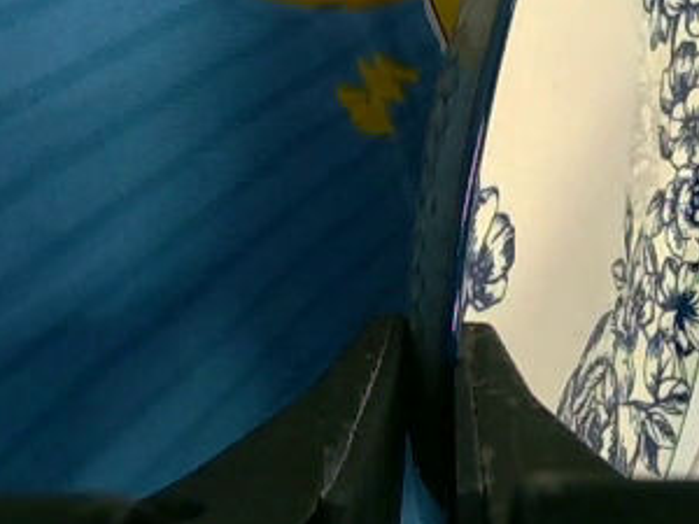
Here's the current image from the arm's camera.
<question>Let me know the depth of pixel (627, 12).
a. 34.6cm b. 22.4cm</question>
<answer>b</answer>
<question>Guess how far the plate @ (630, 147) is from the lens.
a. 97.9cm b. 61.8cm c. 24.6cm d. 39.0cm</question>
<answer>c</answer>
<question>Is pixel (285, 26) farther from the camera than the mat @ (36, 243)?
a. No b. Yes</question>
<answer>b</answer>
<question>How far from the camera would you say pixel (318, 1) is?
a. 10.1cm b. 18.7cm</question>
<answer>b</answer>
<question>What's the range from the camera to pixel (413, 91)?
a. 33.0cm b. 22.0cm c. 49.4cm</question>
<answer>b</answer>
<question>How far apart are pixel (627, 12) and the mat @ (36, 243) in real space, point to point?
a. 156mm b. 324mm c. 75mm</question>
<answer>a</answer>
